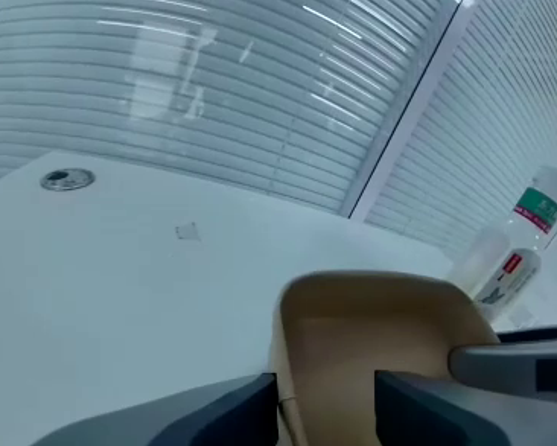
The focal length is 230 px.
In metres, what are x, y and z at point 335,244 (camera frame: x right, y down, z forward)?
(0.077, 0.028, 0.304)

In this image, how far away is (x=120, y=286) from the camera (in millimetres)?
141

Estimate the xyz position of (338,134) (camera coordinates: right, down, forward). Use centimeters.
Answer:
(9.9, -15.5, 38.3)

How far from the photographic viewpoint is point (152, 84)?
1.004 feet

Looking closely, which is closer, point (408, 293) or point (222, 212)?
point (408, 293)

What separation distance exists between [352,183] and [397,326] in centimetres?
34.7

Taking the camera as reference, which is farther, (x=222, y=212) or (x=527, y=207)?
(x=222, y=212)

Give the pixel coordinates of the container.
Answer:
(358, 340)

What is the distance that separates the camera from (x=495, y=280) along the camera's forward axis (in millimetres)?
140

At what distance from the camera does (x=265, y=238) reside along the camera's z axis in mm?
259

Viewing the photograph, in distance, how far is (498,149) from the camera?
41.6 cm

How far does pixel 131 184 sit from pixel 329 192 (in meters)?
0.32

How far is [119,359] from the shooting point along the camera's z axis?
3.99 inches

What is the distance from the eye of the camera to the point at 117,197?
232 millimetres

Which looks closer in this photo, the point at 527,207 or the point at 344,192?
the point at 527,207

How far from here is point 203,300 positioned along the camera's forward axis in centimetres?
15.7

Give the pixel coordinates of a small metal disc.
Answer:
[64,181]

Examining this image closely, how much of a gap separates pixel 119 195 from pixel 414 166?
0.49 m

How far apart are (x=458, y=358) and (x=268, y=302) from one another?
0.486 ft
